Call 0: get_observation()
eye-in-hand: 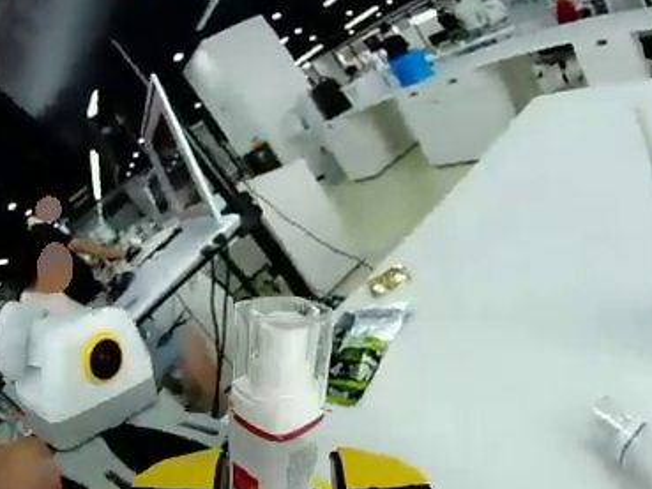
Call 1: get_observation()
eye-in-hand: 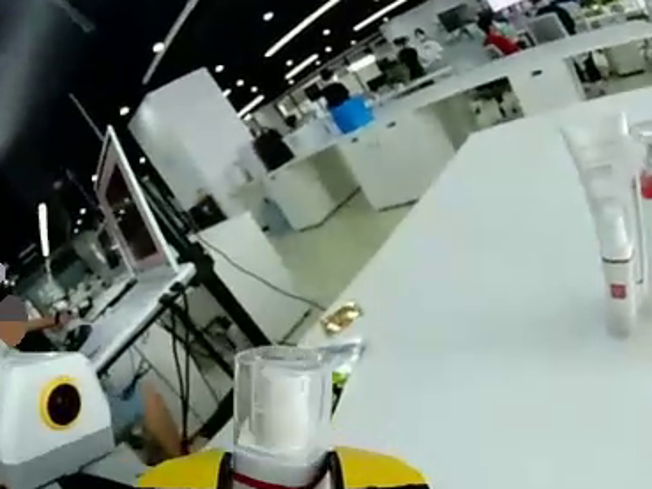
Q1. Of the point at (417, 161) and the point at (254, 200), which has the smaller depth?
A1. the point at (417, 161)

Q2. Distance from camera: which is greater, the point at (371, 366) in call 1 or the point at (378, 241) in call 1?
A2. the point at (378, 241) in call 1

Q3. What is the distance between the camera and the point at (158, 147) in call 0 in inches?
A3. 24.1 in

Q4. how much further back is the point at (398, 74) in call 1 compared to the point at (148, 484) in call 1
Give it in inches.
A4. 207.1 in

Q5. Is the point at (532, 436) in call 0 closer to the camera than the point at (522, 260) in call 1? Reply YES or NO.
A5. YES

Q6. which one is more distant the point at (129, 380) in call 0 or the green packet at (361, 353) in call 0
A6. the green packet at (361, 353) in call 0

